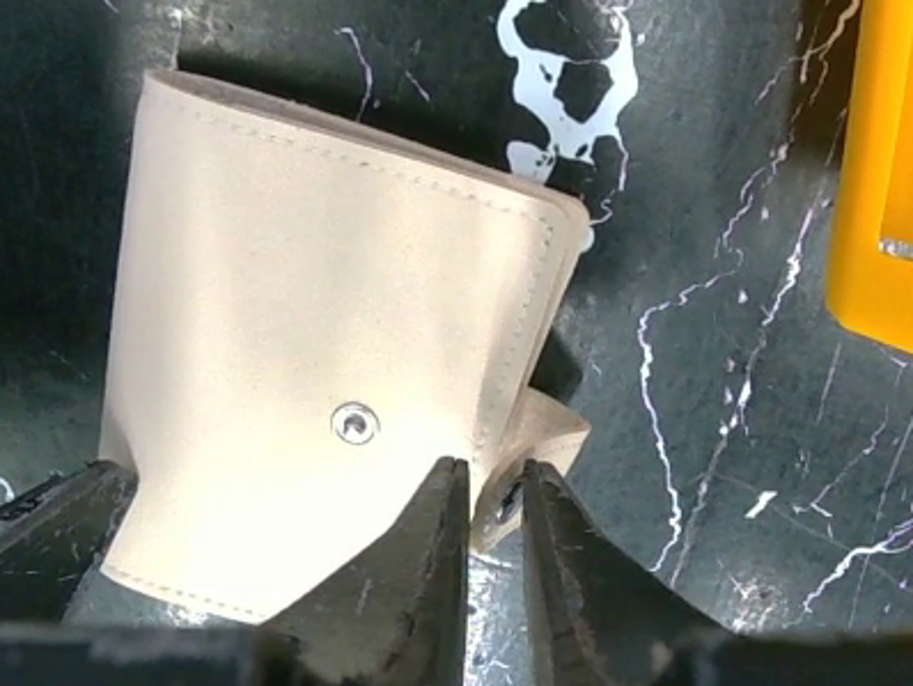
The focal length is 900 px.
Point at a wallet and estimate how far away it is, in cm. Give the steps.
Position in the image: (340, 294)
Endpoints: (110, 334), (527, 383)
Apparent span = sqrt((527 - 110)^2 + (383 - 334)^2) = 420 px
Physical span ≈ 7.8 cm
Distance from the camera = focal length * physical span / apparent span = 900 * 7.8 / 420 = 16.7 cm
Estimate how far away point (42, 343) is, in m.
0.181
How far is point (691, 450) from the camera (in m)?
0.196
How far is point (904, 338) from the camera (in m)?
0.138
